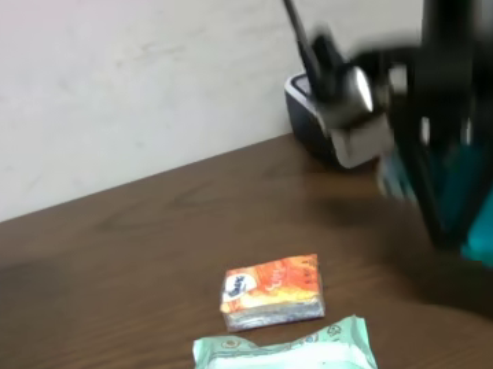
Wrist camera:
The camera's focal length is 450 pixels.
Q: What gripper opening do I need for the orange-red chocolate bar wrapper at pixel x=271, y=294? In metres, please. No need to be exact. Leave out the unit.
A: 0.05
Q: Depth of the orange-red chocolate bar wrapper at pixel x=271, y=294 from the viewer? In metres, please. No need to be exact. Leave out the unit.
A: 0.32
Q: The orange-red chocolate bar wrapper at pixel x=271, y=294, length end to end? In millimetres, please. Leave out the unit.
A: 74
